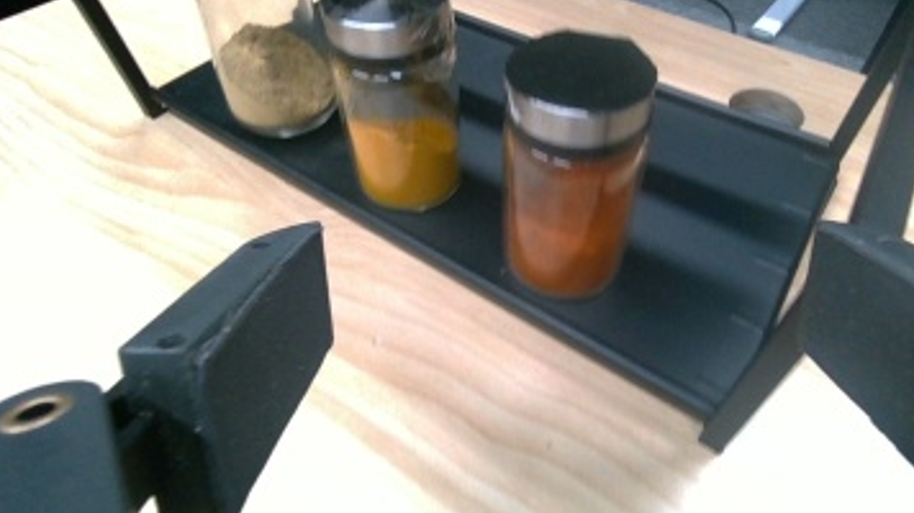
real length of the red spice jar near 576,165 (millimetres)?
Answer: I'd say 112 millimetres.
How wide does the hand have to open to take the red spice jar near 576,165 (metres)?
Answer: Something like 0.052 metres.
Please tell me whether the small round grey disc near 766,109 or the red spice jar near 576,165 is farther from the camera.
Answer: The farther one is the small round grey disc.
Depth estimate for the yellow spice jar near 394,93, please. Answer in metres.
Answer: Looks like 0.239 metres.
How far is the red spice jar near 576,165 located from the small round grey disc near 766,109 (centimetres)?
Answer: About 23.6 centimetres.
